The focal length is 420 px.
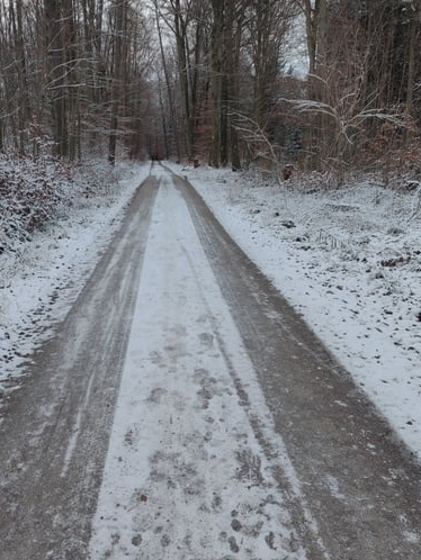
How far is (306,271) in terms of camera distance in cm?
677

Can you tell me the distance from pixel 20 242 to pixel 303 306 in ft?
18.9

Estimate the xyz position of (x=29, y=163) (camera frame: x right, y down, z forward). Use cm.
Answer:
(-434, -281, 984)

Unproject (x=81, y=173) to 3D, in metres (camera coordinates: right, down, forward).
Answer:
(-4.93, -4.07, 15.73)

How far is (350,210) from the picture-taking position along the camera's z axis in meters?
10.2

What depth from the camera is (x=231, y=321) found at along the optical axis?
15.8ft

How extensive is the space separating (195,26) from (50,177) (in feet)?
82.6

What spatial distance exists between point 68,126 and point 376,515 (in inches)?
702

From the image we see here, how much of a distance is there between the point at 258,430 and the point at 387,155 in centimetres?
1106

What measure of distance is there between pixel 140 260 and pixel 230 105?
740 inches

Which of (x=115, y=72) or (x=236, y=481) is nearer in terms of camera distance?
(x=236, y=481)

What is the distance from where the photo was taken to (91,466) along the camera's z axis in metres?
2.67

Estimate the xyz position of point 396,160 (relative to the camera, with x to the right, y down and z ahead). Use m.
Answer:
(5.26, -3.41, 12.01)

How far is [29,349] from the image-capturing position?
4.19 meters

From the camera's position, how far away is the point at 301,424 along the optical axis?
10.3 feet

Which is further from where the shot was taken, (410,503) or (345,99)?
(345,99)

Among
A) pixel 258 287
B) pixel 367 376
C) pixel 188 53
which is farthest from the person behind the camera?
pixel 188 53

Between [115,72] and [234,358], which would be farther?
[115,72]

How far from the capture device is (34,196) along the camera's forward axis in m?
9.48

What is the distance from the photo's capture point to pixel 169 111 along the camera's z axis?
56.0 m

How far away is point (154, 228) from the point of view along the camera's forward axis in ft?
31.2

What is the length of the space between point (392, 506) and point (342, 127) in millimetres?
10012

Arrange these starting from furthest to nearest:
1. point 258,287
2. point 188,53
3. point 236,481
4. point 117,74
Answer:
point 188,53 > point 117,74 > point 258,287 > point 236,481
